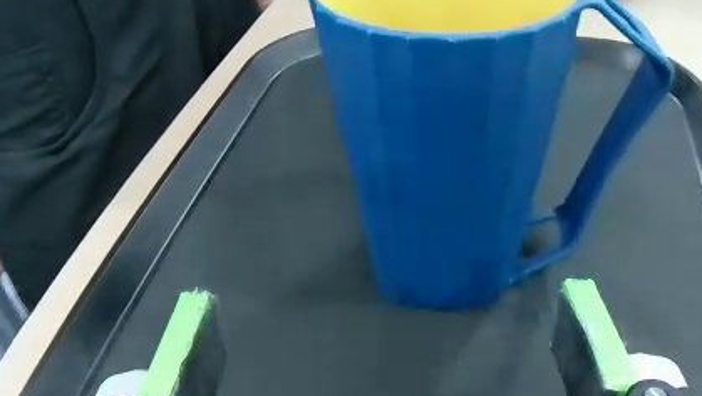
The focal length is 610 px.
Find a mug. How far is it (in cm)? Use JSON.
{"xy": [464, 116], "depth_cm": 15.7}
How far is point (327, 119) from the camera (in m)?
0.318
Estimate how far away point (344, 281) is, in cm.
23.1
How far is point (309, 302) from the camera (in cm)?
22.3
